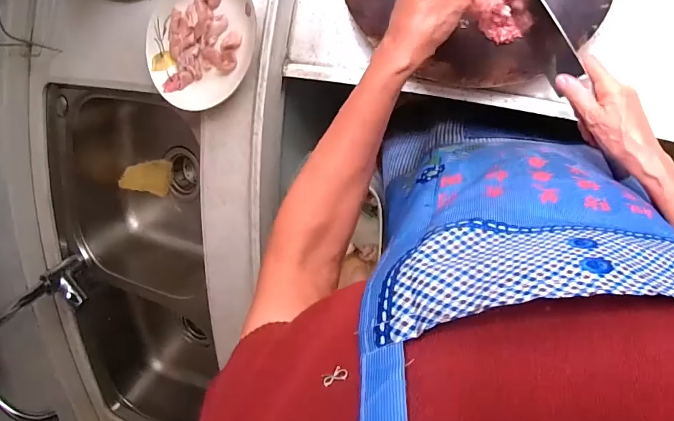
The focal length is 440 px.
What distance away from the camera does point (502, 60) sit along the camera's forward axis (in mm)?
444

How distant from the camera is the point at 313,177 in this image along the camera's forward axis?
35.6 cm

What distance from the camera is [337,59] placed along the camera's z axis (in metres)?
0.54

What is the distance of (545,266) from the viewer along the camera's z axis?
7.81 inches

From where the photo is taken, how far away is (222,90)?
525mm

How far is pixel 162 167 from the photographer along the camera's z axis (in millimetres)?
831

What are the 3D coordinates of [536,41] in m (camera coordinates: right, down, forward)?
(0.208, -0.187, 0.418)

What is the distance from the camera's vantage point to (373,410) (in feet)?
0.59

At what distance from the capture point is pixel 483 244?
241 millimetres

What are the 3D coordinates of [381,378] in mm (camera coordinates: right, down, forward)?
(17, 76, 190)

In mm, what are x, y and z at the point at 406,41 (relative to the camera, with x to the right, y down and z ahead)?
(48, -128, 316)

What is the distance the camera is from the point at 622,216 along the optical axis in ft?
0.83
